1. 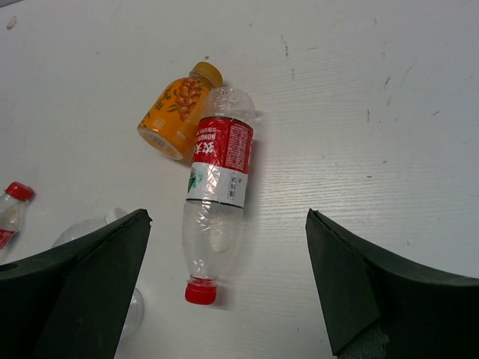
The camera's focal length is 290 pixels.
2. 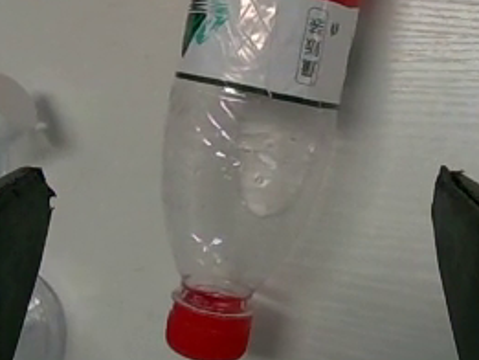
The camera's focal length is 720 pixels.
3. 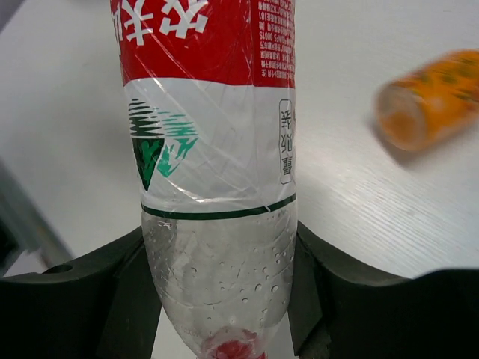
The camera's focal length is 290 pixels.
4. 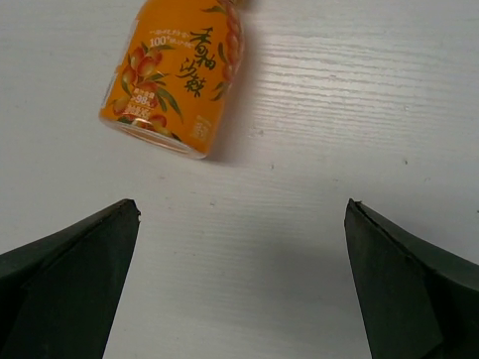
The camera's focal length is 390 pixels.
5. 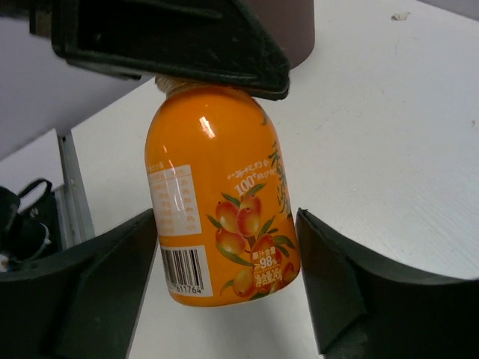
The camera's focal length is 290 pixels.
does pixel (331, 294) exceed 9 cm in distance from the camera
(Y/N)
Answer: N
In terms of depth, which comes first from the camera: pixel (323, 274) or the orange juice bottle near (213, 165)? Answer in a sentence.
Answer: The nearer one is pixel (323, 274).
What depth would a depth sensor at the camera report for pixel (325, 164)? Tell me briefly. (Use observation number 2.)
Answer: About 26.8 cm.
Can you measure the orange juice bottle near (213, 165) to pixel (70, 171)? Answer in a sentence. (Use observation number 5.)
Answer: It's about 56.9 cm.
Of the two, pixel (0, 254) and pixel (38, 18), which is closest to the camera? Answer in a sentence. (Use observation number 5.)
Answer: Pixel (38, 18) is closer.
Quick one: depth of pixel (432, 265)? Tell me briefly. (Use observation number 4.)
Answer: 8.5 cm or so.
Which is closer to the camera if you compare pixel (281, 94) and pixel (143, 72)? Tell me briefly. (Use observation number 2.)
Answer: Pixel (281, 94), I think.
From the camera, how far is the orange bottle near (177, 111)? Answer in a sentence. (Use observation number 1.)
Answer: It's 32.4 cm away.
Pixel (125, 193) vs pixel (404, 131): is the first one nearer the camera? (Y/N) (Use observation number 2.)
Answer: N
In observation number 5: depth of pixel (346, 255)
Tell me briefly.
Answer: Around 8.8 cm.
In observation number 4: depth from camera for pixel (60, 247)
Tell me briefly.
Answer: Maybe 9.8 cm.
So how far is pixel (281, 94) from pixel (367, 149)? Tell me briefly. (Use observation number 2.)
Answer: Estimated: 6.0 cm.
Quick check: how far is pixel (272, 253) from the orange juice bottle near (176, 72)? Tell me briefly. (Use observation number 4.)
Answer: Close to 13.2 cm.
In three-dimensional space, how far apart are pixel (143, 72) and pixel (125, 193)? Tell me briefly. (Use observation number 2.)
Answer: Around 5.7 cm, point to point.
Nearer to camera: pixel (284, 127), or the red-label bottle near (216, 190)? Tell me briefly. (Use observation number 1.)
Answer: the red-label bottle near (216, 190)
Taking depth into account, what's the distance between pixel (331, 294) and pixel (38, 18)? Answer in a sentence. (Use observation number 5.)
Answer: My estimate is 13.9 cm.
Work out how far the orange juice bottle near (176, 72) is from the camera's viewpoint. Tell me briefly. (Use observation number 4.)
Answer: Close to 19.6 cm.
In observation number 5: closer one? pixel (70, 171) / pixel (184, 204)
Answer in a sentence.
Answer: That would be pixel (184, 204).
